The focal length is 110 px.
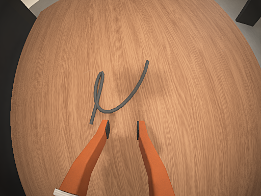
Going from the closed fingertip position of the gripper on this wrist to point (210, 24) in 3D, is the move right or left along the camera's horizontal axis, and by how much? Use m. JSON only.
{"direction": "right", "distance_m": 0.219}

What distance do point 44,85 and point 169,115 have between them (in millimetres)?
278

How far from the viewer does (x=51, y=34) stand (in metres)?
0.262

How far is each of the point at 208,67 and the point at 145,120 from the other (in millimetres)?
159

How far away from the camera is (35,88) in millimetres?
220

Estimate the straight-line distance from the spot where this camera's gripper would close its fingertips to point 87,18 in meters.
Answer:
0.302

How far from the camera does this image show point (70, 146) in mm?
178

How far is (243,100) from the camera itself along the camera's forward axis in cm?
15.5

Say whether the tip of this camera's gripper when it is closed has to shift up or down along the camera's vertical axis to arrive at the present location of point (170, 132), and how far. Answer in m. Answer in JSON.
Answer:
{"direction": "down", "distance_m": 0.021}

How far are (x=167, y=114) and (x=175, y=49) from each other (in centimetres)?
12.7

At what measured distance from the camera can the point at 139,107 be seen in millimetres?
180

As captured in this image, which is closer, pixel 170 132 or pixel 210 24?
pixel 170 132

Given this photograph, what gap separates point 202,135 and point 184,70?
11.6cm

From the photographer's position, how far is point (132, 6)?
24.1 cm

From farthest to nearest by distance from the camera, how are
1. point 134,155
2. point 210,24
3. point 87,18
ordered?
point 87,18 > point 210,24 > point 134,155

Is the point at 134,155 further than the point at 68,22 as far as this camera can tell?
No

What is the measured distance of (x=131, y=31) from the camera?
0.712 ft

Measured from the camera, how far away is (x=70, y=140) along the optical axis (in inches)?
7.11

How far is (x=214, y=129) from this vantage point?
155mm

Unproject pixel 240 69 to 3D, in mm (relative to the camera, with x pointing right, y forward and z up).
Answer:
(257, 169, 67)

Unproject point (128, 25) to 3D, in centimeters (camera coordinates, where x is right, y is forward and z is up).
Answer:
(-0.4, 22.3, 16.6)

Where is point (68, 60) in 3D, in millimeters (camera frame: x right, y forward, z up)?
(-140, 221, 86)

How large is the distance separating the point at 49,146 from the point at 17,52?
0.549m

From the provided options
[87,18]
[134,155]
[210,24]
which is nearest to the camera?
[134,155]

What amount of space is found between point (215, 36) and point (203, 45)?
6.0 centimetres

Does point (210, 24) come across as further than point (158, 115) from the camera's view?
Yes

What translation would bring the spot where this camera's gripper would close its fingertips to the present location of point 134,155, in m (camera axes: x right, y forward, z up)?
(0.015, 0.030, -0.058)
